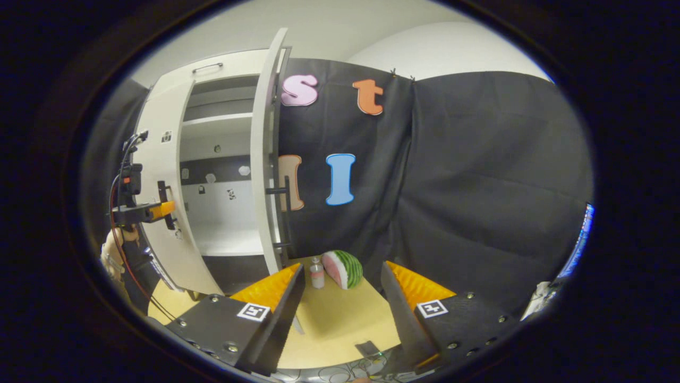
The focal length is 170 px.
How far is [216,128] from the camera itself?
0.426 metres

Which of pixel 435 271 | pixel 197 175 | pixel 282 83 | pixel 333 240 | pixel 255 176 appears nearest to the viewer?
pixel 255 176

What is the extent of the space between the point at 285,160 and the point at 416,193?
707 millimetres

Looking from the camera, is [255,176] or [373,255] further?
[373,255]

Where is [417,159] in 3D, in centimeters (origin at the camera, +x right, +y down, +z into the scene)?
(42.1, -22.6, 84.8)

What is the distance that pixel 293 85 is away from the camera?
0.640m

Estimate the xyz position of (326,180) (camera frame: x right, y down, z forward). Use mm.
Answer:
(-72, -89, 882)

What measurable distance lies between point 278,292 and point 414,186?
35.84 inches

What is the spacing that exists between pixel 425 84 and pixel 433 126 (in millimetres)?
346

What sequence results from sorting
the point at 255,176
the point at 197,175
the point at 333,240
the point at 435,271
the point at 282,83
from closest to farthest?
the point at 255,176 < the point at 282,83 < the point at 197,175 < the point at 435,271 < the point at 333,240

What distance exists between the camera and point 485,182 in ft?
1.650

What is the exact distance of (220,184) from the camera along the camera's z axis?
1.955 ft

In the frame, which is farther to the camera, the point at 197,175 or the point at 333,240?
the point at 333,240

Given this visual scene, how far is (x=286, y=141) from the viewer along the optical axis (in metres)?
0.735

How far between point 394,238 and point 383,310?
63.0 cm

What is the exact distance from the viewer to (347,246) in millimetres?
1064

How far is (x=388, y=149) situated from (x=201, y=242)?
0.991 meters

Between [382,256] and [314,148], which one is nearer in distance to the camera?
[314,148]

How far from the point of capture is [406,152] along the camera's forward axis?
89.1 centimetres

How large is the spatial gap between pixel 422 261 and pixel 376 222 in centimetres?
41.0

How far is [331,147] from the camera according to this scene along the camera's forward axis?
829 millimetres

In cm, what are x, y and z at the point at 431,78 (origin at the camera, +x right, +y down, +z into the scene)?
(53.0, -77.6, 66.3)

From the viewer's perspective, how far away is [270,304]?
76 millimetres
